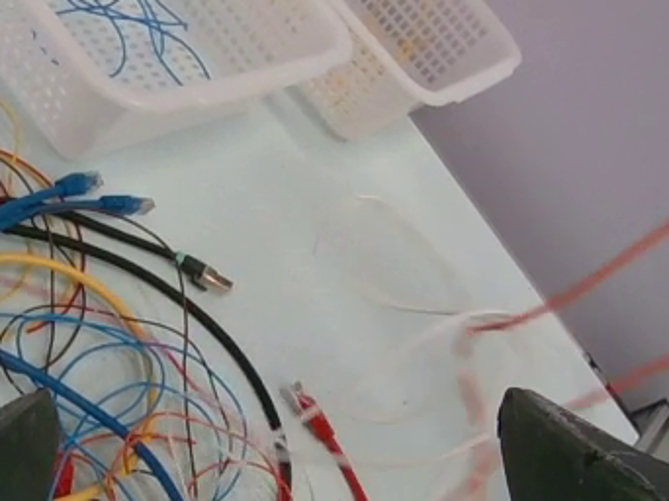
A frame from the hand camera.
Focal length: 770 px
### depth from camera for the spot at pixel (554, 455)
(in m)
Estimated at 0.121 m.

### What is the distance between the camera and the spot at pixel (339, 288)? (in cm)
Depth: 60.0 cm.

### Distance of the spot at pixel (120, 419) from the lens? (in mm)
I'd estimate 415 mm.

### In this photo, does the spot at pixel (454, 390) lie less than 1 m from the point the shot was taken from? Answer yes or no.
yes

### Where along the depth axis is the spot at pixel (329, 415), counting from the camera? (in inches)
Somewhere near 20.4 in.

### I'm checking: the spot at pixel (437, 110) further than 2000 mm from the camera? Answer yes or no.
no

